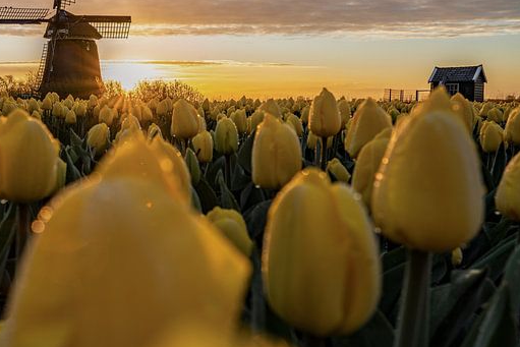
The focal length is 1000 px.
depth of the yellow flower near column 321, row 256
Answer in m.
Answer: 0.458 m.
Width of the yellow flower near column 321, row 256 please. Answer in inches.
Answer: roughly 2.1 in
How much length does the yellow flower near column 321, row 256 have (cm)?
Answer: Estimated 7.7 cm.
